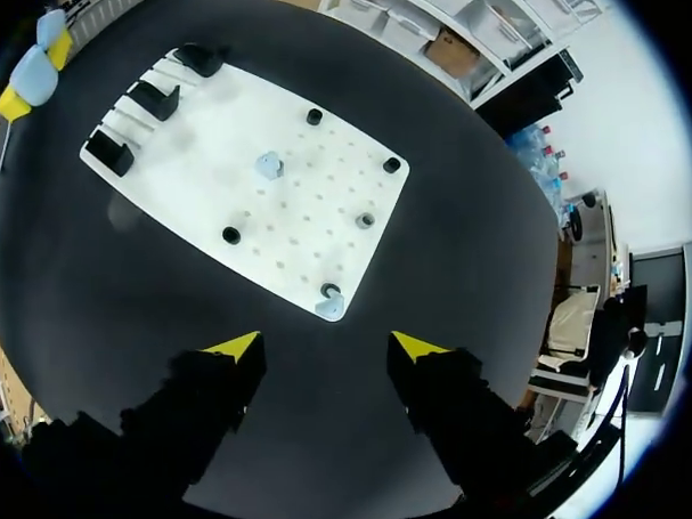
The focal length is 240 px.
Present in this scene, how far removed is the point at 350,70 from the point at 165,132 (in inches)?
7.91

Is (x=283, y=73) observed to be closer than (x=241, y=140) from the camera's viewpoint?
No

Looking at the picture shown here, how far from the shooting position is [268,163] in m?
0.136

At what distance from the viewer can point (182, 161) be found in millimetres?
145

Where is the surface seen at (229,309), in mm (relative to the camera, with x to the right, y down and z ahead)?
(-84, 37, 159)

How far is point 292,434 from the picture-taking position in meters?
0.165

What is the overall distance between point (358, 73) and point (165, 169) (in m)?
0.219

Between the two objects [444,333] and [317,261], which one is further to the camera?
[444,333]

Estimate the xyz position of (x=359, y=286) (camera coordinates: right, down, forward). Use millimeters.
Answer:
(11, 22, 192)

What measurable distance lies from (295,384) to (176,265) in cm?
13.0

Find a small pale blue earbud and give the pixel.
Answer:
(330, 309)

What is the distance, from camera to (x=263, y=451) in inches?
6.11

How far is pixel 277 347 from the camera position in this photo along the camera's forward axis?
0.552 feet

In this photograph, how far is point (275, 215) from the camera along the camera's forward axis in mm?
168

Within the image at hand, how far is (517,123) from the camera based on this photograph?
1120 millimetres

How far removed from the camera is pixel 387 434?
0.634ft

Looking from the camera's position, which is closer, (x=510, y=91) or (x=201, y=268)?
(x=201, y=268)

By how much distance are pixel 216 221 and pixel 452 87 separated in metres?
1.639

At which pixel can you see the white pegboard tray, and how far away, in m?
[214,177], 0.154 m
